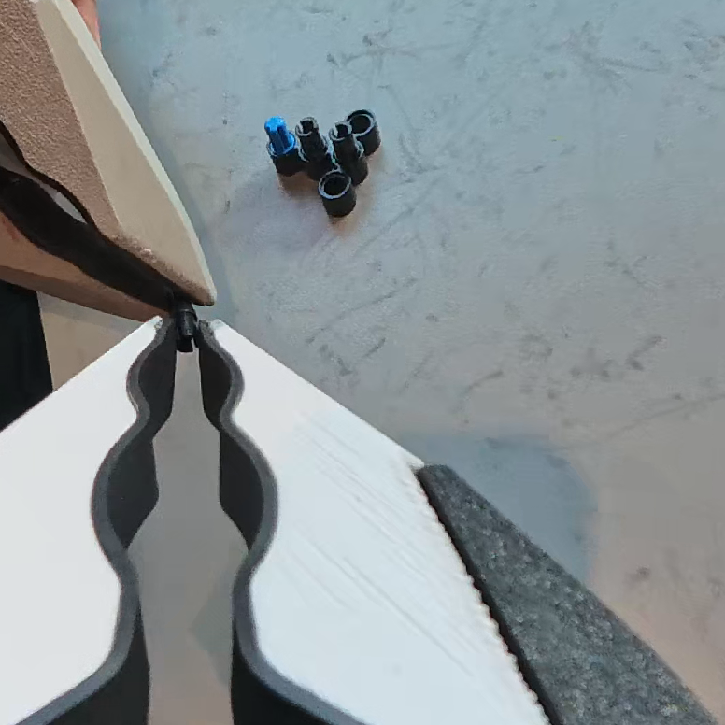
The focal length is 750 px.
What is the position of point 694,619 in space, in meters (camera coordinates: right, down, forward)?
(0.053, 0.045, 0.142)

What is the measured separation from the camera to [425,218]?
0.18m

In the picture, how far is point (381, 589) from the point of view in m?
0.08

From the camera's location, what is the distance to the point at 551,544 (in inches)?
5.87

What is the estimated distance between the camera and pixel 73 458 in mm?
92

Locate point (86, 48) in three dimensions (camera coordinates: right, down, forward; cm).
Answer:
(-5.2, -5.7, 13.3)

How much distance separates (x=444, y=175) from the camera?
0.589 ft

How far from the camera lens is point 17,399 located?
29.1 centimetres

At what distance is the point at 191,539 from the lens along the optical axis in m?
0.16

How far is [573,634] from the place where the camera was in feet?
0.26

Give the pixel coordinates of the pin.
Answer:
(184, 319)

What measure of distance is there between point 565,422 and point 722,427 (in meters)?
0.03
